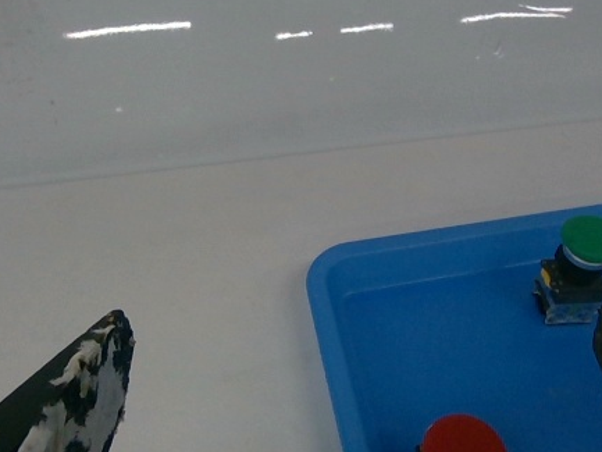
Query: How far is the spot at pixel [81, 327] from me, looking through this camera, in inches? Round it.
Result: About 16 inches.
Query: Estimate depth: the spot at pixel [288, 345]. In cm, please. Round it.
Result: About 38 centimeters.
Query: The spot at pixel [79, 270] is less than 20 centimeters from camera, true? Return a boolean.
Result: False
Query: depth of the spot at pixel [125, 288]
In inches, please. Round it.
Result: About 17 inches.
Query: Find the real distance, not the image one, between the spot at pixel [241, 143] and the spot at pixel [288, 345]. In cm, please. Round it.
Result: About 23 centimeters.
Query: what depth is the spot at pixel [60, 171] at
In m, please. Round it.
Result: About 0.53 meters.
